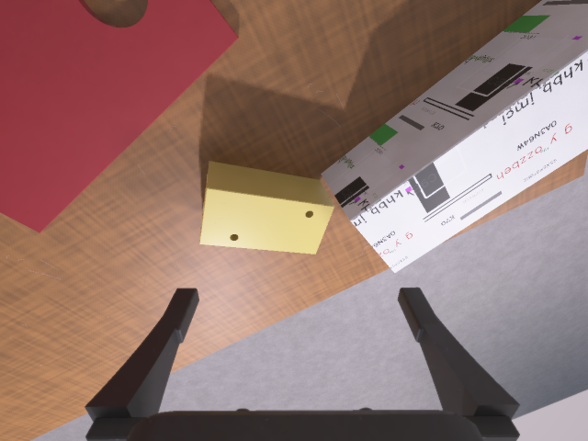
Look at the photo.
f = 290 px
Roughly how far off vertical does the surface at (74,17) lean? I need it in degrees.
90 deg.
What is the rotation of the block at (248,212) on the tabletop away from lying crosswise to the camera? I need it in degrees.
16 deg.
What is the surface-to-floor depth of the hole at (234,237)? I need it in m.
0.006 m.
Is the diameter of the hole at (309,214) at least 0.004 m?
Yes.
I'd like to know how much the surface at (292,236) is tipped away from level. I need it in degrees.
0 deg.
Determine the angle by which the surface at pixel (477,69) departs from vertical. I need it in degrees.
0 deg.
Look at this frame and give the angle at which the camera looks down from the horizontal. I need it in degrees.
54 deg.
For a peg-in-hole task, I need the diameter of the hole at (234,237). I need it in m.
0.006 m.
